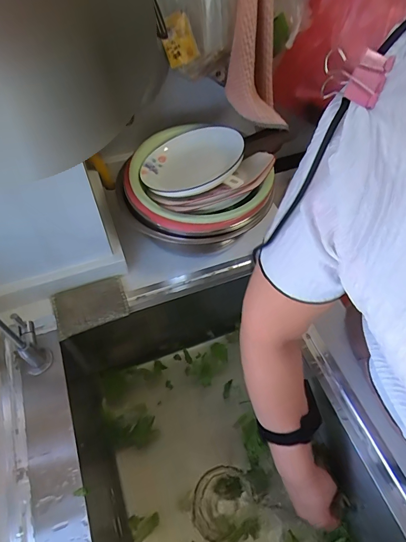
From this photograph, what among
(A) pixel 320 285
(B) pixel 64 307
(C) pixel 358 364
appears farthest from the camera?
(B) pixel 64 307

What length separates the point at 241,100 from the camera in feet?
1.833

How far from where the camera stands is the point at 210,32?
0.529 meters

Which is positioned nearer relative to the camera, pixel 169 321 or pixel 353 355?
pixel 353 355

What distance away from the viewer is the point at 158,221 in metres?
0.572

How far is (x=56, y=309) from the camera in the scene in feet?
1.976

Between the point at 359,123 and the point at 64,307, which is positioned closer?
the point at 359,123

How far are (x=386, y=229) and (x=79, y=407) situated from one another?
2.095 feet

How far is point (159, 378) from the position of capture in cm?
71.8

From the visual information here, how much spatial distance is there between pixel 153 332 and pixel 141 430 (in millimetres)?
192

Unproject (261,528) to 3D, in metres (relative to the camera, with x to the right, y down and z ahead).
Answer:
(0.094, 0.415, 0.581)

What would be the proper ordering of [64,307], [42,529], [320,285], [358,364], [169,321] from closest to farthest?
[320,285]
[42,529]
[358,364]
[64,307]
[169,321]

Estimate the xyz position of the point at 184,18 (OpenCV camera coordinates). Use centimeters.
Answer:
(-2.6, -35.2, 50.0)

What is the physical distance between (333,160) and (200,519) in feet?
1.941

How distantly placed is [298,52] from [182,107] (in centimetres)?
23.1

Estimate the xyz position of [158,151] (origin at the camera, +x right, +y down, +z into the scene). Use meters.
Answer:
(-0.082, -0.217, 0.654)

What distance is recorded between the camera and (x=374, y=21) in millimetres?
548

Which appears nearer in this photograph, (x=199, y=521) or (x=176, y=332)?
(x=199, y=521)

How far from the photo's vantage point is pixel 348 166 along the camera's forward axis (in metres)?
0.230

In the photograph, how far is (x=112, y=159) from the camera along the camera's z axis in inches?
29.84

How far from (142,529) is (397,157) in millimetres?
633

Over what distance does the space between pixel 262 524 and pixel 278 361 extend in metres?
0.353

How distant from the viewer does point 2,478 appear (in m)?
0.477
